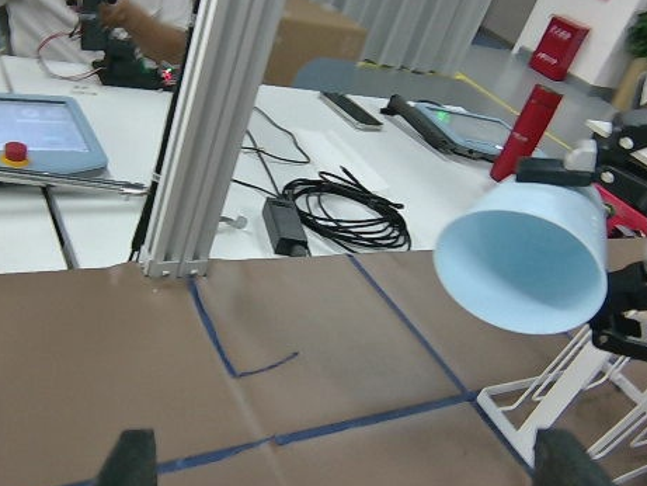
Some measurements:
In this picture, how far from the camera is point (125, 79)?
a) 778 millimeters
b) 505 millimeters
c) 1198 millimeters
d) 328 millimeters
c
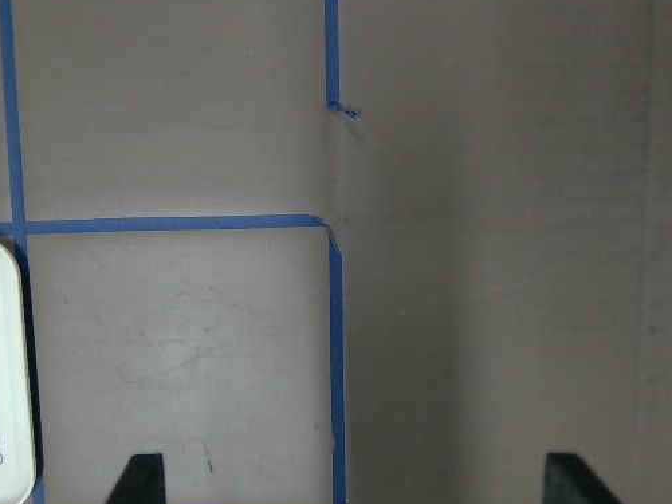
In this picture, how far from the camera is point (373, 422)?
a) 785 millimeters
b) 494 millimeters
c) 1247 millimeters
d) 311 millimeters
b
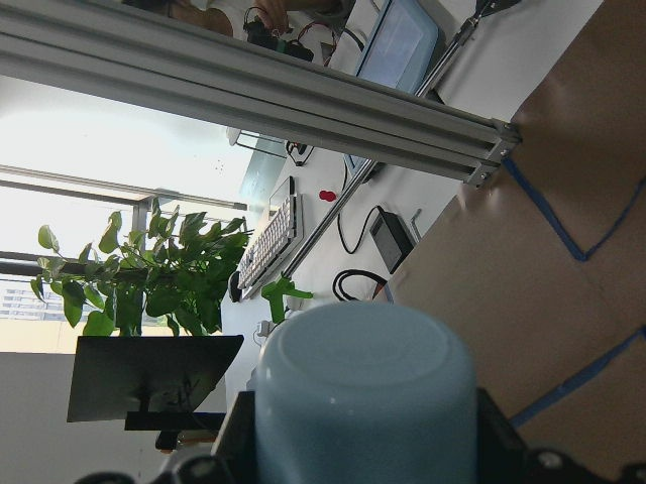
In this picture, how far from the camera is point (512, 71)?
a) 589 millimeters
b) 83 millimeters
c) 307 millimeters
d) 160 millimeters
a
